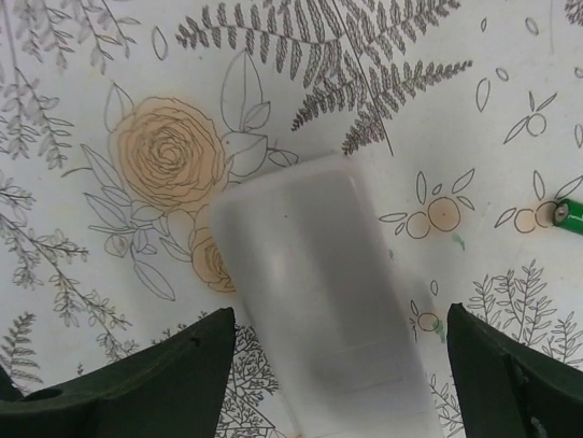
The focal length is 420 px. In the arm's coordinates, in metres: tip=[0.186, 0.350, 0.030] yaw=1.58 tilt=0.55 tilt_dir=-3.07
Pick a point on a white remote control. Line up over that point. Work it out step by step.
White remote control: pixel (329, 344)
Where the gripper would land: (340, 317)
Offset right in the picture ≈ -0.003 m
Offset up in the picture ≈ -0.010 m
Picture right, in the arm's axes = (cos(yaw), sin(yaw)) = (cos(1.58), sin(1.58)) = (-0.009, 1.000)
Picture up, in the arm's axes = (-sin(yaw), cos(yaw)) = (-1.000, -0.009)
Move = offset right · picture right + offset up · picture up = -0.003 · (-0.009, 1.000) + (-0.010) · (-1.000, -0.009) = (0.010, -0.003) m
New position = tip + move = (0.186, 0.350) + (0.010, -0.003) = (0.196, 0.347) m
Distance to move = √(0.010² + (-0.003)²) = 0.010 m
Already lined up (within 0.02 m)? 0.010 < 0.02, so yes
